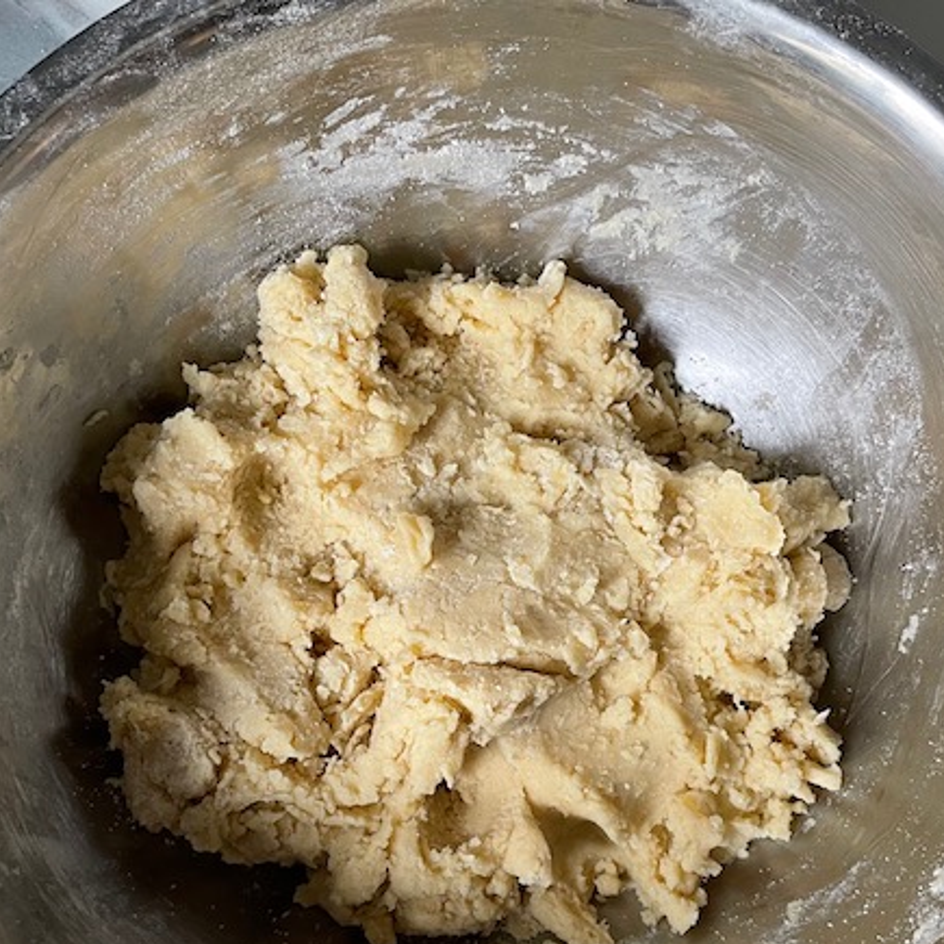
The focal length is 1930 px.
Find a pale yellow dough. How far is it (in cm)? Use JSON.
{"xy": [467, 613], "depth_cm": 38.3}
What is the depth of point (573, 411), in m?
0.41
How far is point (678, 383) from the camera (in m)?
0.43
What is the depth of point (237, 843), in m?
0.39
